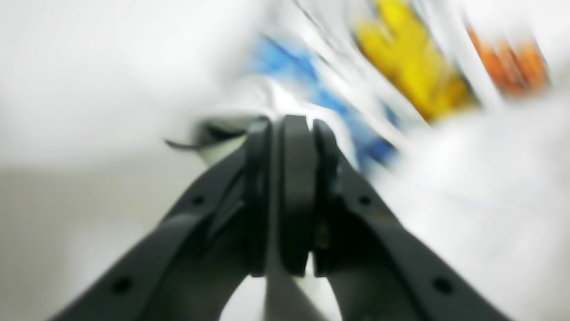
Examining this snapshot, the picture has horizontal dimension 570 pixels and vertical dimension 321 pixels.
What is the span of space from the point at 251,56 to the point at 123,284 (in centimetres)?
26.2

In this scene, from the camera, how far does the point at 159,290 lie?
6.1 cm

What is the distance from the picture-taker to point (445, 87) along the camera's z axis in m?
0.310

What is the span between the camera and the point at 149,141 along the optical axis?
267 mm

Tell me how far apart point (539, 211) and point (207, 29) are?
0.298 meters

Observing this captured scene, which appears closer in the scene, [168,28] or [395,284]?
[395,284]

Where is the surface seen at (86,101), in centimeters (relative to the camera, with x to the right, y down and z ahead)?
(-14.7, -4.4, 27.3)

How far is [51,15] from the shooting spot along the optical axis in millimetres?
296

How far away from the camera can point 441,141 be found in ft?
0.951

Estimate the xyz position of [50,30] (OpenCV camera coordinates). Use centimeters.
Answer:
(-18.5, -10.3, 29.1)

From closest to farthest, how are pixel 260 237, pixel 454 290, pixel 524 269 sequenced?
pixel 454 290 < pixel 260 237 < pixel 524 269

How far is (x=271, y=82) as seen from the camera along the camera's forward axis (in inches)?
11.54

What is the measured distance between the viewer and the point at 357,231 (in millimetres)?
81

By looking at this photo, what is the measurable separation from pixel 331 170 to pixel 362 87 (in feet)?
0.723

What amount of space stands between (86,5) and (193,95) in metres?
0.122

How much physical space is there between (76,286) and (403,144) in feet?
0.807

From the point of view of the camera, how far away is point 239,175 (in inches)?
3.75

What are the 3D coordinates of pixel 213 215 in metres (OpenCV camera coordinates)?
(-0.016, 0.012, 0.082)

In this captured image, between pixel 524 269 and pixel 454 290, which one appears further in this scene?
pixel 524 269

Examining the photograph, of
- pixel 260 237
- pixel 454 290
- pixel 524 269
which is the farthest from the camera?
pixel 524 269

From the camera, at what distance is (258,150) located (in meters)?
0.101
